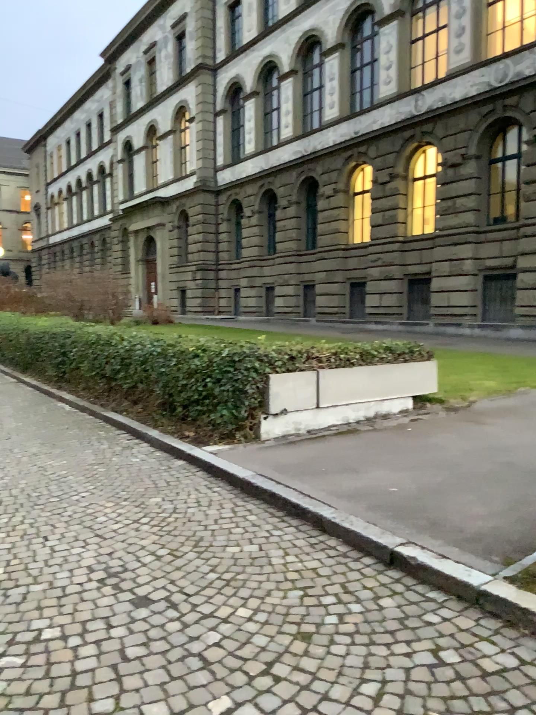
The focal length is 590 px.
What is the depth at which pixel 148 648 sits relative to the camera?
2.63m

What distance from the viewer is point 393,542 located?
355 centimetres

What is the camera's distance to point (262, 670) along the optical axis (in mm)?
2467

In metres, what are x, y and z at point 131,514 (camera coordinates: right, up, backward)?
(-0.99, -1.20, -4.31)

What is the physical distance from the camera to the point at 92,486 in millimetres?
4934

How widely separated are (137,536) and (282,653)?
1.61 m

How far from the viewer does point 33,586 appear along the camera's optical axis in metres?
3.21

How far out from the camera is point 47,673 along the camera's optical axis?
96.5 inches

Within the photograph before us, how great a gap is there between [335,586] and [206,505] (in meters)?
1.58

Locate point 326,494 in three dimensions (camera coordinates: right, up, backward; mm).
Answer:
(442, -1071, -4371)

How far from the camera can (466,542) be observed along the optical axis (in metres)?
3.50

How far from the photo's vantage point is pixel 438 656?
2.56 meters

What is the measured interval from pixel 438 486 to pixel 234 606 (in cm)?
211

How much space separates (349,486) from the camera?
4.58 meters

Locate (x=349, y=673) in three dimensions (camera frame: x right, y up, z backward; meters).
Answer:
(0.34, -1.34, -2.45)
